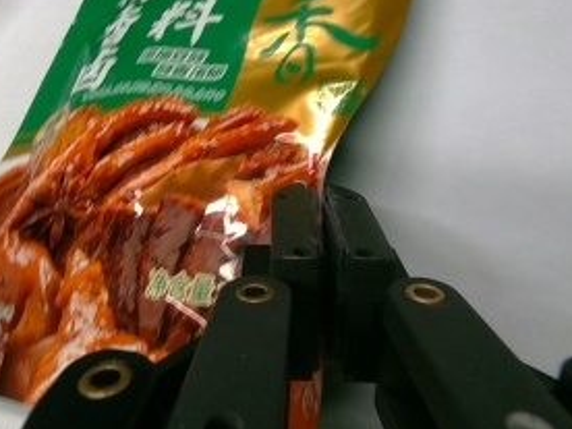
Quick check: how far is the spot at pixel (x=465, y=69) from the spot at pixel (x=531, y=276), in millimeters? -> 67 millimeters
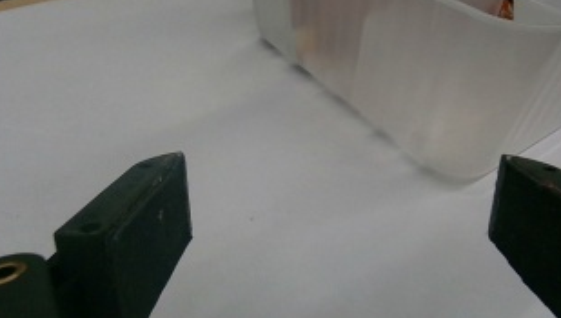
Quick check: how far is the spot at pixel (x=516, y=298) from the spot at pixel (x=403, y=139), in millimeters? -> 97 millimeters
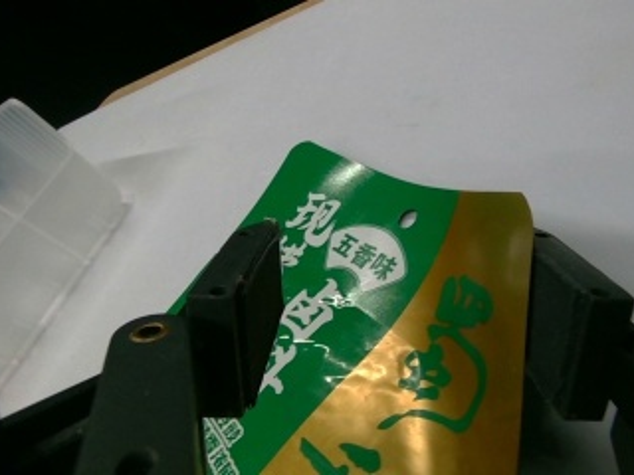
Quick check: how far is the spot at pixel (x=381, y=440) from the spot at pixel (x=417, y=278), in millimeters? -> 47 millimeters
